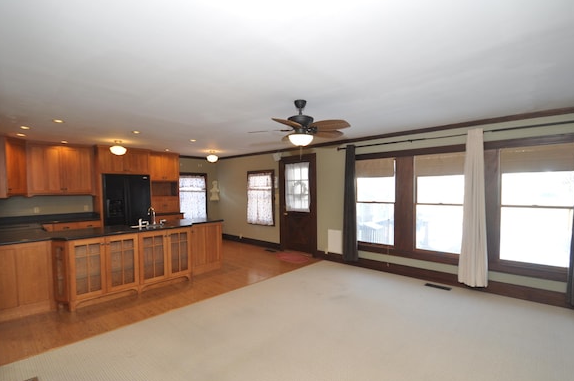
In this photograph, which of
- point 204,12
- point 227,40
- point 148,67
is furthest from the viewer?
point 148,67

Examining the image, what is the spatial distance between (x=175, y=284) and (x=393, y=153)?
4413 mm

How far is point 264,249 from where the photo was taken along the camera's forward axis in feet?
23.6

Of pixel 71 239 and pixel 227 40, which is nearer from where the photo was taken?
pixel 227 40

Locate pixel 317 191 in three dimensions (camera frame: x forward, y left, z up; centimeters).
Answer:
(622, -69, -2)

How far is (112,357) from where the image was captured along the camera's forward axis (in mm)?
2628

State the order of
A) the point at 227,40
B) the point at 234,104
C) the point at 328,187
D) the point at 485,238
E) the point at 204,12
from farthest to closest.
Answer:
1. the point at 328,187
2. the point at 485,238
3. the point at 234,104
4. the point at 227,40
5. the point at 204,12

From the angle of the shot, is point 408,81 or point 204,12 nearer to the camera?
point 204,12

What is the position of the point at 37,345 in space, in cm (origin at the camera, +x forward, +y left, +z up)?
(285, 252, -157)

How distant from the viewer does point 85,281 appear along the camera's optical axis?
12.3ft

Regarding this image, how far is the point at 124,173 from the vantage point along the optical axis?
21.0 feet

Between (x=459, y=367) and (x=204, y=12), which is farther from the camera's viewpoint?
(x=459, y=367)

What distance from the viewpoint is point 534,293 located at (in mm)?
3734

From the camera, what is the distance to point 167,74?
244 centimetres

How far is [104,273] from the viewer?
12.8ft

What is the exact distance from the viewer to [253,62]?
2177 millimetres

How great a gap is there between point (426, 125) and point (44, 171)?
23.7 ft

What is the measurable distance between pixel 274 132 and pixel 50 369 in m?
3.98

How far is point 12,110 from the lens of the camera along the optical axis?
11.4 ft

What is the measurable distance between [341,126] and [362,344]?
2278 millimetres

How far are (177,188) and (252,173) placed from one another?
2.06 metres

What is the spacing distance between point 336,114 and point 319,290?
2623 millimetres

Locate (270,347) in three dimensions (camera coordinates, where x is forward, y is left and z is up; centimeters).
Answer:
(276, 16, -156)
